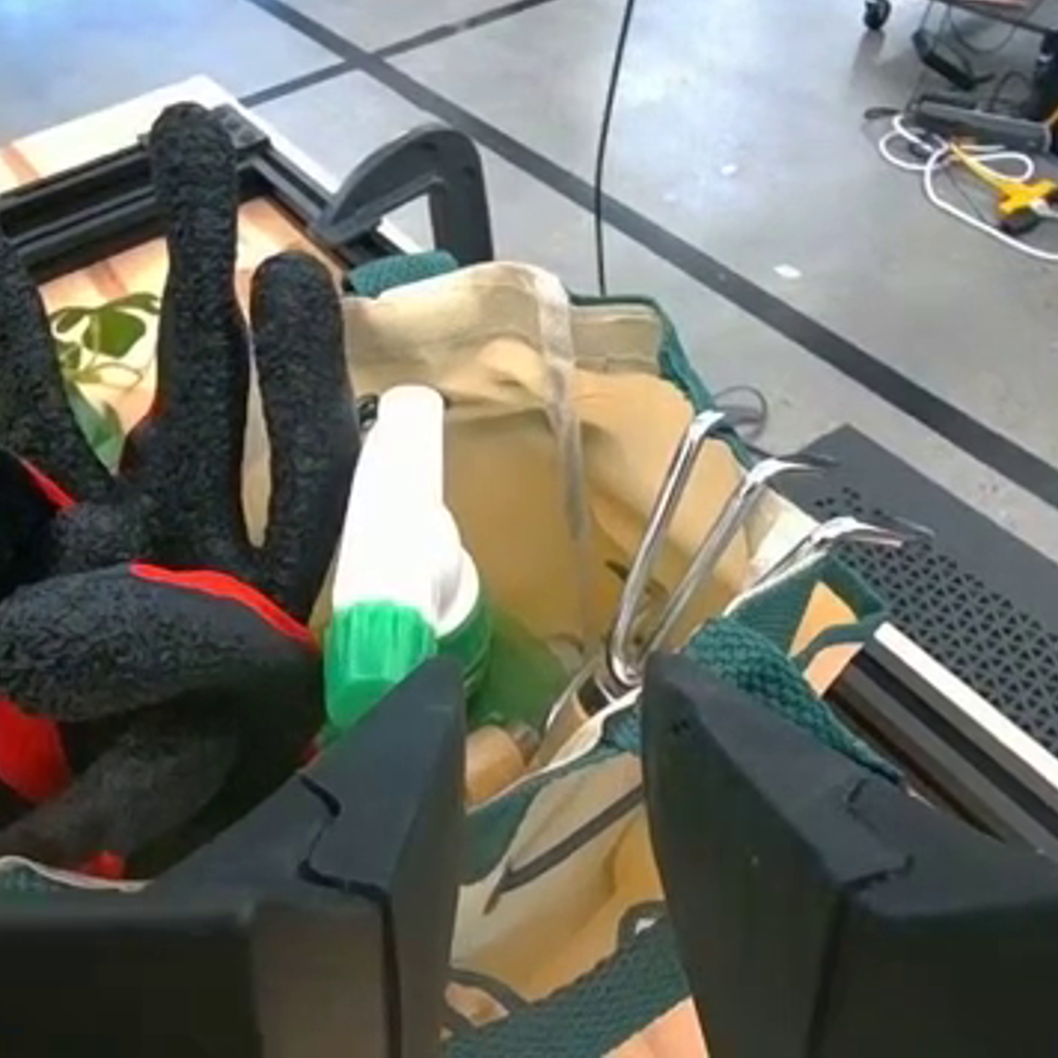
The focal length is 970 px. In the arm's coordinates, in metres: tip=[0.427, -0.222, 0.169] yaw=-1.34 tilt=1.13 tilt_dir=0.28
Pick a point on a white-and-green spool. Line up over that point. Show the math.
White-and-green spool: pixel (390, 595)
Going straight down, the gripper lands at: (571, 960)
Gap right in the picture: about -0.023 m
Gap up in the picture: about 0.025 m
Picture right, in the arm's axes = (cos(yaw), sin(yaw)) = (cos(-1.34), sin(-1.34)) = (0.229, -0.973)
Picture up, in the arm's axes = (-sin(yaw), cos(yaw)) = (0.973, 0.229)
Move = gap right * picture right + gap up * picture up = -0.023 * (0.229, -0.973) + 0.025 * (0.973, 0.229) = (0.019, 0.028) m
New position = tip + move = (0.427, -0.222) + (0.019, 0.028) = (0.446, -0.194) m
Length of the move = sqrt(0.019^2 + 0.028^2) = 0.034 m
Lined up to begin with (within 0.02 m)? 0.034 >= 0.02, so no
